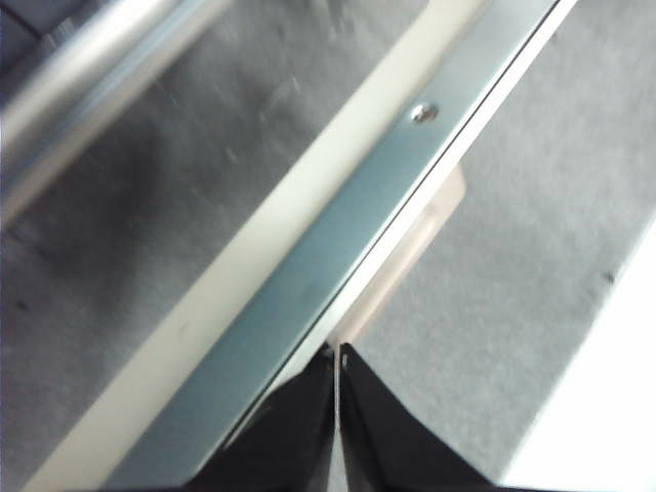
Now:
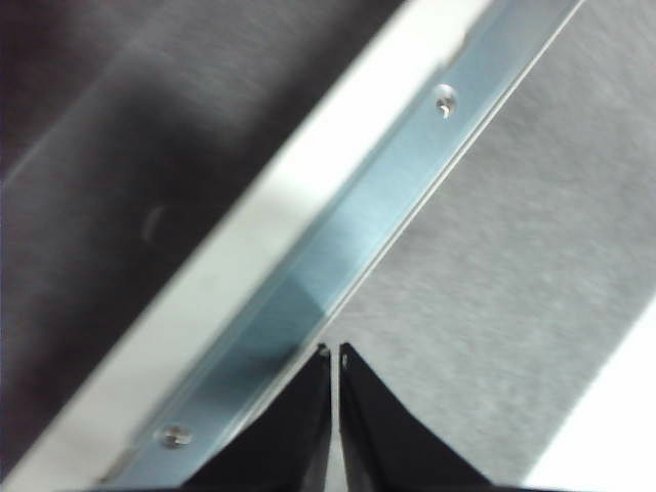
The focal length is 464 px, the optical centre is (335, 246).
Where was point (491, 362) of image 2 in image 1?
[453, 411]
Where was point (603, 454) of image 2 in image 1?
[544, 482]
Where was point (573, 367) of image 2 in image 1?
[514, 414]
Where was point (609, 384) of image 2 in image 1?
[543, 427]
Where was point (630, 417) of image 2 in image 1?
[563, 453]
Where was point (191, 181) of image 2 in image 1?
hidden
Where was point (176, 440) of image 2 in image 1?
hidden
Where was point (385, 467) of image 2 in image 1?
on the gripper
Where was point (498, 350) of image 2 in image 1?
[458, 402]
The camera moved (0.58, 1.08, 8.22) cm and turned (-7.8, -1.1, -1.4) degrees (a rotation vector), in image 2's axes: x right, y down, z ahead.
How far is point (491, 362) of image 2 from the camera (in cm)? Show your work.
In image 1: (453, 411)
Lens distortion: small
Without the rotation = (453, 411) rotated by (7.8, 1.1, 1.4) degrees = (455, 346)
Parallax in x = 455 - 491 = -36 px
Pixels from centre = 455 - 335 = 120 px
Depth = (focal length × move right - pixels from centre × move ahead) / parallax = (464 × 0.58 - 120 × 8.22) / (-36) = (269.12 - 986.4) / (-36) = -717.28 / (-36) = 19.9 cm
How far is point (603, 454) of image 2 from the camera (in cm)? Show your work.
In image 1: (544, 482)
Lens distortion: small
Without the rotation = (544, 482) rotated by (7.8, 1.1, 1.4) degrees = (538, 414)
Parallax in x = 538 - 603 = -65 px
Pixels from centre = 538 - 335 = 203 px
Depth = (focal length × move right - pixels from centre × move ahead) / parallax = (464 × 0.58 - 203 × 8.22) / (-65) = (269.12 - 1668.66) / (-65) = -1399.54 / (-65) = 21.5 cm
